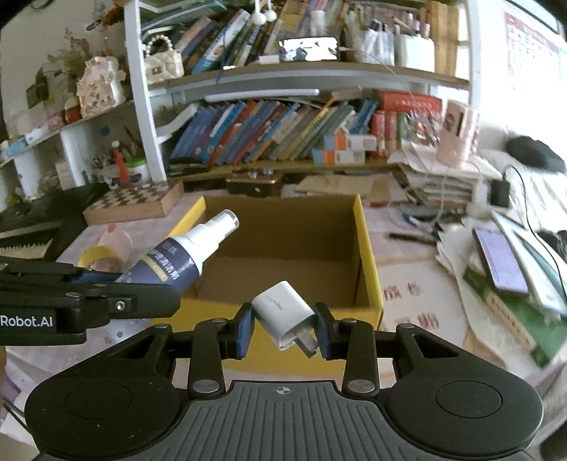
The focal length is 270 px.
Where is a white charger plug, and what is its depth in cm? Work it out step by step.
Pixel: (285, 312)
Endpoints: (266, 290), (314, 354)
Apparent size = sqrt((314 - 266)^2 + (354 - 290)^2) = 80 px
Physical size: about 4.2 cm
Distance = focal length * physical size / apparent size = 270 * 4.2 / 80 = 14.2 cm
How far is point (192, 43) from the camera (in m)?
0.538
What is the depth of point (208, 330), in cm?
8.8
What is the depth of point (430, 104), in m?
0.651
